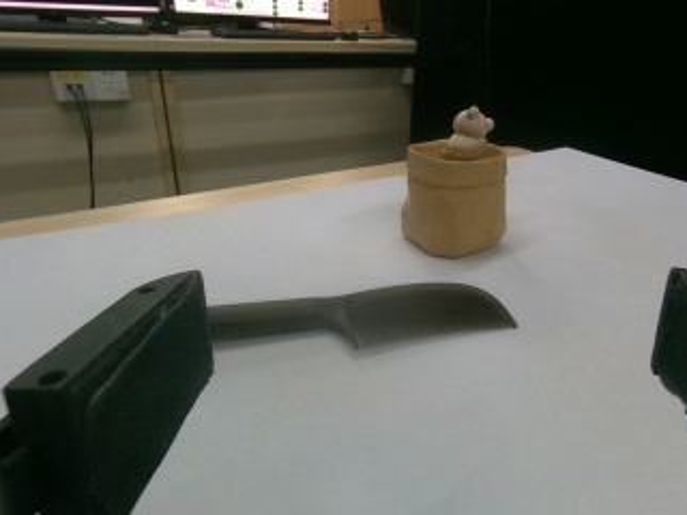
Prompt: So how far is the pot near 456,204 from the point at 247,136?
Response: Around 134.0 cm.

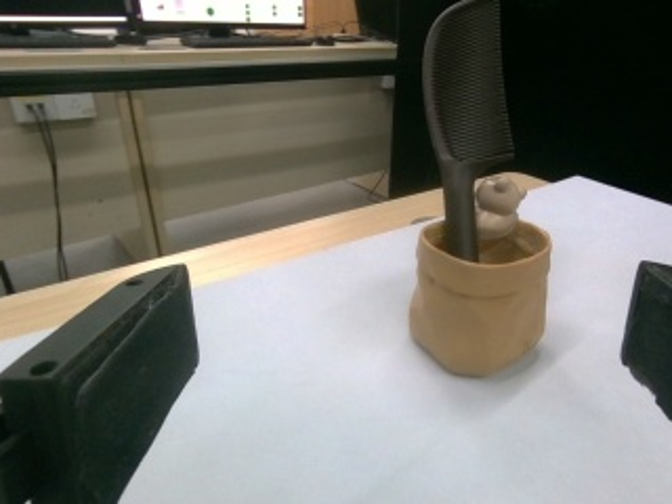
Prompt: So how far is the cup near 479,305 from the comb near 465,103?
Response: Around 12.0 cm.

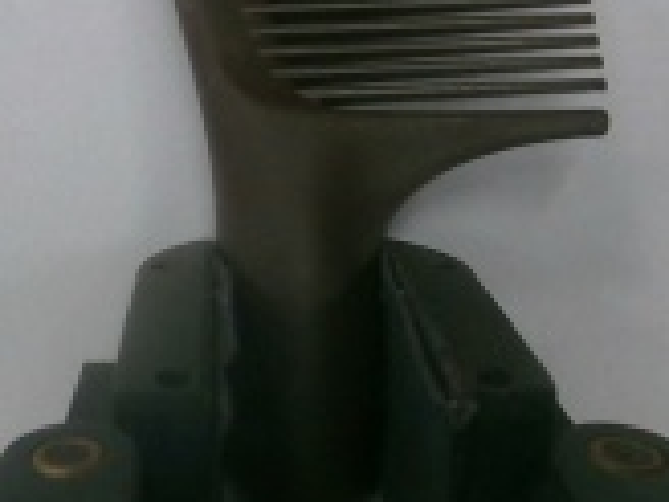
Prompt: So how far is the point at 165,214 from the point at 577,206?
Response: Around 5.2 cm.

